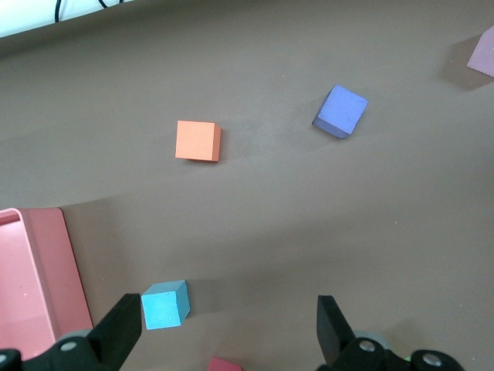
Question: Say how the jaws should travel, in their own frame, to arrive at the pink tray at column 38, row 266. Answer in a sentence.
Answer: In gripper coordinates, the offset from the fingertips to the pink tray at column 38, row 266 is 12.7 inches to the left, 3.4 inches down and 11.7 inches forward.

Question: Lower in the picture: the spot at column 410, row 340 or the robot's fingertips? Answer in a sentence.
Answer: The spot at column 410, row 340 is lower in the picture.

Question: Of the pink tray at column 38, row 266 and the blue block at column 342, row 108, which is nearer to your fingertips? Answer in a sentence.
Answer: Closest is the blue block.

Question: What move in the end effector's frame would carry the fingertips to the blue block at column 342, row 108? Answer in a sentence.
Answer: The gripper should go 6.1 inches to the right, 6.3 inches up and 12.4 inches forward.

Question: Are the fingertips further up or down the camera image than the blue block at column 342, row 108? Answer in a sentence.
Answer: The fingertips are further down in the camera image.

